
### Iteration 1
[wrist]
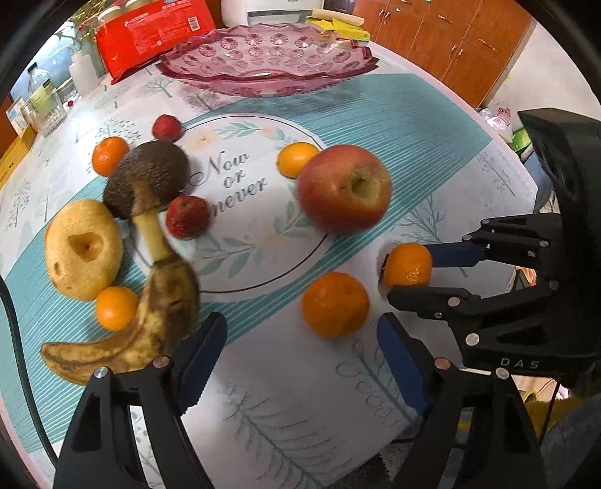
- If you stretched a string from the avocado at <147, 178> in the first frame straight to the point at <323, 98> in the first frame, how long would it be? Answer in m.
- 0.236 m
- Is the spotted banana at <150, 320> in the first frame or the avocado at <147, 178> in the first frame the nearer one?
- the spotted banana

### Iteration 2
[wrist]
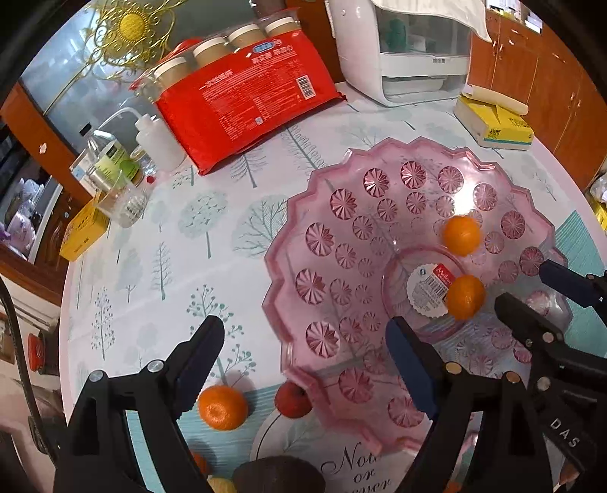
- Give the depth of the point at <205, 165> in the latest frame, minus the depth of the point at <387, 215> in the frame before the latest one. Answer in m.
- 0.133 m
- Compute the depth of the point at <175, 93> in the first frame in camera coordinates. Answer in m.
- 0.236 m
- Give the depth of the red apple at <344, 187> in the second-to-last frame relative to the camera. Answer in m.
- 0.130 m
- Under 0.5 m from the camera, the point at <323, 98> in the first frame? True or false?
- true
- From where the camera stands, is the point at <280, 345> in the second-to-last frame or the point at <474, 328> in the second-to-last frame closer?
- the point at <474, 328> in the second-to-last frame
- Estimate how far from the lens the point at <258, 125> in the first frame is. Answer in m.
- 0.216 m
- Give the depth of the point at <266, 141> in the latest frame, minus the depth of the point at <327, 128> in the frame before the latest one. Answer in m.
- 0.129 m
